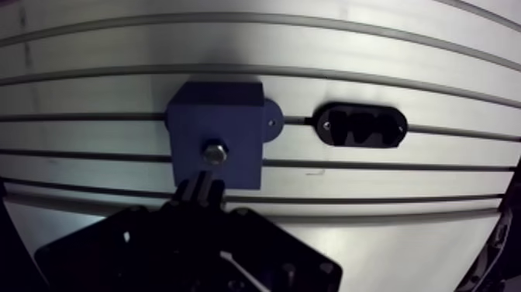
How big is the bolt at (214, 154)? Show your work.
Actual span: about 1.8 cm
Edge pixels: (203, 154), (226, 154)
Span in pixels = 226 - 203 = 23 px
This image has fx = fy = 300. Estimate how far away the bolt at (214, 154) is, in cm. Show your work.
Depth = focal length * actual span / span in pixels = 300 * 1.8 / 23 = 23.5 cm
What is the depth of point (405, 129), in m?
0.287
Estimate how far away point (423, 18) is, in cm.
24.4
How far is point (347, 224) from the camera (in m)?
0.354
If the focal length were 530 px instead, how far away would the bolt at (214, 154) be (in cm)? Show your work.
Depth = focal length * actual span / span in pixels = 530 * 1.8 / 23 = 41.5 cm
